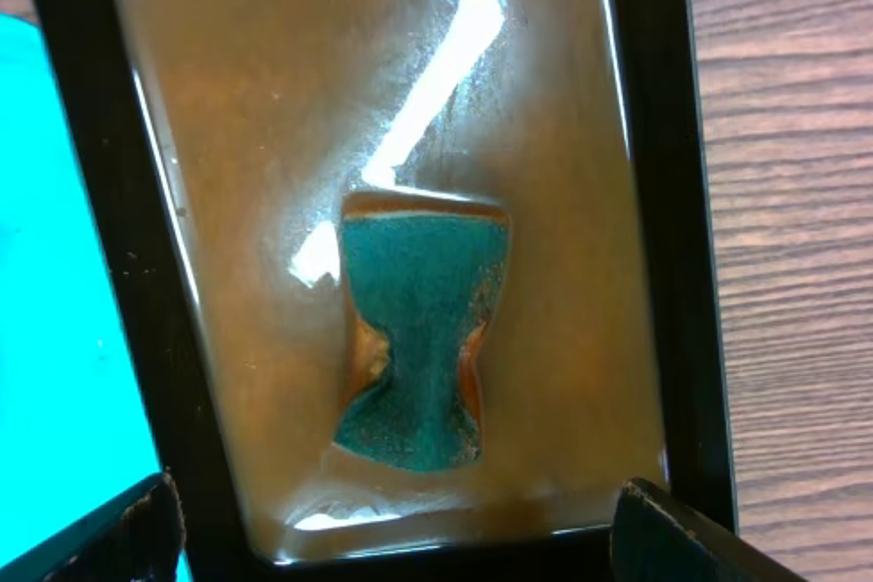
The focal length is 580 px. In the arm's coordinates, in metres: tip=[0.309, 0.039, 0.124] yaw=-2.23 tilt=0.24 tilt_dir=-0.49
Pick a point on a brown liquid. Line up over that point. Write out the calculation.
Brown liquid: pixel (281, 56)
Where the gripper would land: (407, 337)
Gap right in the image ≈ -0.046 m
Gap up in the image ≈ 0.096 m
Image right, in the arm's axes = (cos(yaw), sin(yaw)) = (cos(-2.23), sin(-2.23)) = (-0.612, -0.790)
Image up, in the arm's axes = (-sin(yaw), cos(yaw)) = (0.790, -0.612)
Move = gap right · image right + gap up · image up = -0.046 · (-0.612, -0.790) + 0.096 · (0.790, -0.612) = (0.104, -0.022) m
New position = tip + move = (0.309, 0.039) + (0.104, -0.022) = (0.413, 0.017) m
Length of the move = √(0.104² + (-0.022)²) = 0.106 m
Already lined up (within 0.02 m)? 0.106 ≥ 0.02, so no
